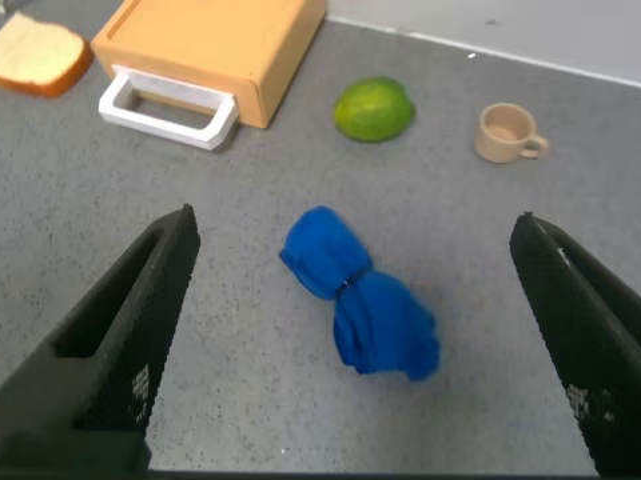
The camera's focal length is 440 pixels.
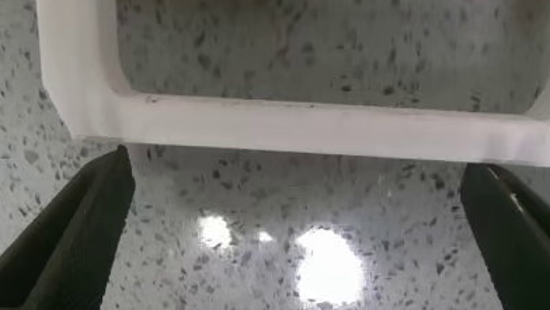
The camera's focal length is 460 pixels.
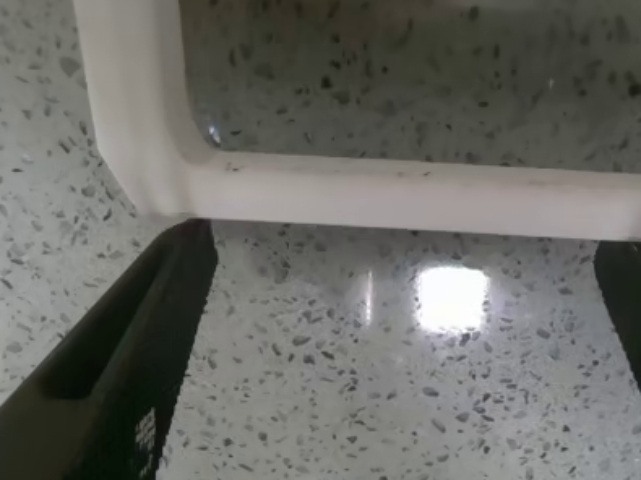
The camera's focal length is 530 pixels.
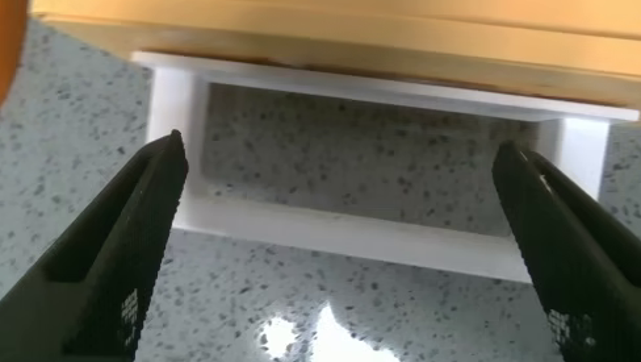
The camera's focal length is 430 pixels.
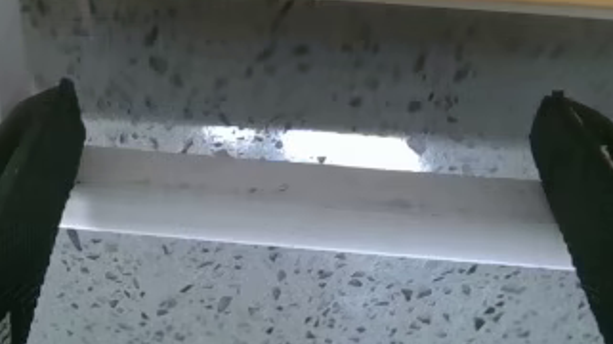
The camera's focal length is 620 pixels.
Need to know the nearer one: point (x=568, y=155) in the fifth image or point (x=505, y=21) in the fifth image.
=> point (x=568, y=155) in the fifth image
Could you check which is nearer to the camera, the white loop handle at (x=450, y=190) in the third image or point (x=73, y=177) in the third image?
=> white loop handle at (x=450, y=190) in the third image
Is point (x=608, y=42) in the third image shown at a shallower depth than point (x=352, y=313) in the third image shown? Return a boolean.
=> True
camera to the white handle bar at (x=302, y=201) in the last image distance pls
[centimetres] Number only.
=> 12.3
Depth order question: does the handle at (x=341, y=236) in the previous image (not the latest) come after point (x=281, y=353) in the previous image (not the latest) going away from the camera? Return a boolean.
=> False
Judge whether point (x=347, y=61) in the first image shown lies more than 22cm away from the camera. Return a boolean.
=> True
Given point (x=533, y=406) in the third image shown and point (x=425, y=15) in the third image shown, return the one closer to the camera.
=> point (x=425, y=15) in the third image shown
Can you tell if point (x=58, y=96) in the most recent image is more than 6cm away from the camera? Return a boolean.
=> True
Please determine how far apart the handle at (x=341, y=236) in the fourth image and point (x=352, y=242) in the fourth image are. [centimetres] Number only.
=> 0.4
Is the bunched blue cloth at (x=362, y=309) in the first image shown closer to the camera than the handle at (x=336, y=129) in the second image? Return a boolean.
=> False
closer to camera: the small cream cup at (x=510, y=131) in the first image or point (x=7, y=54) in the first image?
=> small cream cup at (x=510, y=131) in the first image
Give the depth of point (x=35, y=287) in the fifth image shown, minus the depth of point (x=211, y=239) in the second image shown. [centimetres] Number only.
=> -6.5
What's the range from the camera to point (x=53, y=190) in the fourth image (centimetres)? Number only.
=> 18.9
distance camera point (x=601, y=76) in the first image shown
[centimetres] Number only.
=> 52.0
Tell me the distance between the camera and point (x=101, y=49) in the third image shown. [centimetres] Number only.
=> 10.3
